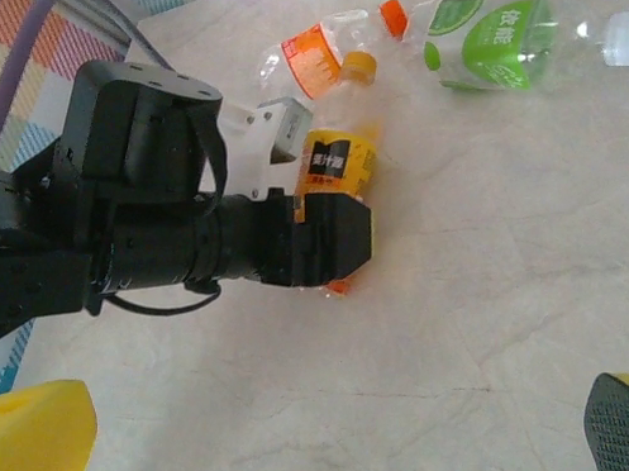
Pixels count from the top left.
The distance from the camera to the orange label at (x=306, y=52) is 18 inches.
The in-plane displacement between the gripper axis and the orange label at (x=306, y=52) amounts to 1 inch to the left and 0 inches up.
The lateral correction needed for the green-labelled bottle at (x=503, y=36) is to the right.
